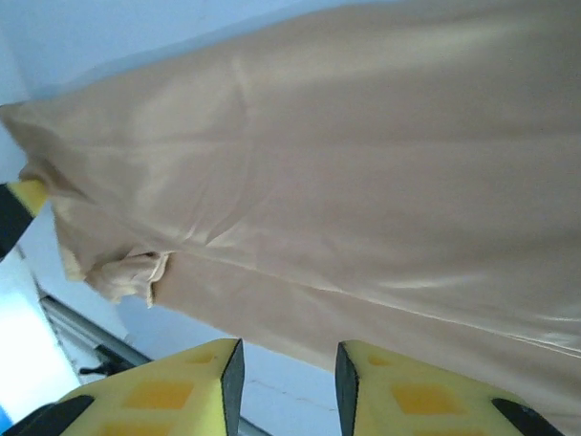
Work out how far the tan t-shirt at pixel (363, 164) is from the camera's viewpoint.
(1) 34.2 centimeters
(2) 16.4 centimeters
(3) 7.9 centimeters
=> 2
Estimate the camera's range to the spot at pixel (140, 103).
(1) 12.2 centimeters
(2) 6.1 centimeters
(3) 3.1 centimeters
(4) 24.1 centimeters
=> 4
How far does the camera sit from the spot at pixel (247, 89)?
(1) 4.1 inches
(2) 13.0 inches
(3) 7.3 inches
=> 3
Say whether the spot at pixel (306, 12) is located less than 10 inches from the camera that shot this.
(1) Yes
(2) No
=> 1
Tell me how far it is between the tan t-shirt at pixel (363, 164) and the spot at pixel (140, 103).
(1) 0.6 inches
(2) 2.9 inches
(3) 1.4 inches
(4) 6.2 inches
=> 4
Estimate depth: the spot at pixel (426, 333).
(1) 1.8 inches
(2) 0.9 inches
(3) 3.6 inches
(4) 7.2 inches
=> 4
